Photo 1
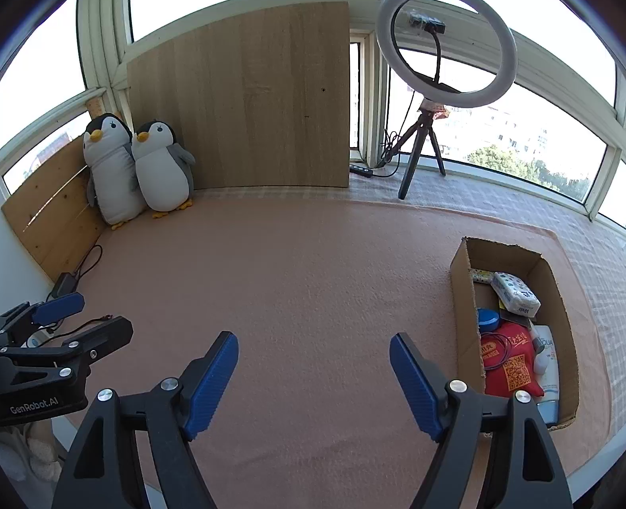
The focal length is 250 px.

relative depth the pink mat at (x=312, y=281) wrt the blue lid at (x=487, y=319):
10.4 cm
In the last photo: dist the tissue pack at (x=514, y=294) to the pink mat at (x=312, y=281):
27.5 cm
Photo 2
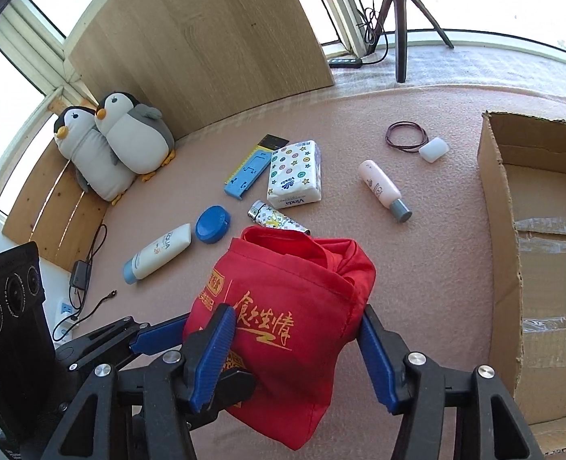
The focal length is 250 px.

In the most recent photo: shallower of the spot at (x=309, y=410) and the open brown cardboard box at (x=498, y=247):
the spot at (x=309, y=410)
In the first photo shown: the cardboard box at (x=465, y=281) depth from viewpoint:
26.1 cm
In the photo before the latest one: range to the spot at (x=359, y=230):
40.3 cm
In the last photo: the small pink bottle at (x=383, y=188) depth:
21.1 cm
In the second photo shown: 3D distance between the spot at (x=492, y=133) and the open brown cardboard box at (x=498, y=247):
9.0 cm
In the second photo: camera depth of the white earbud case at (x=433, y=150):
21.5 cm
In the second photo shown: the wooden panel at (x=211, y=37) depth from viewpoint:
32.4 cm
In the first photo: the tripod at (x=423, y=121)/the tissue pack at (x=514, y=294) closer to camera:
the tissue pack
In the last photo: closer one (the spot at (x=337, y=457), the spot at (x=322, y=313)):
the spot at (x=322, y=313)
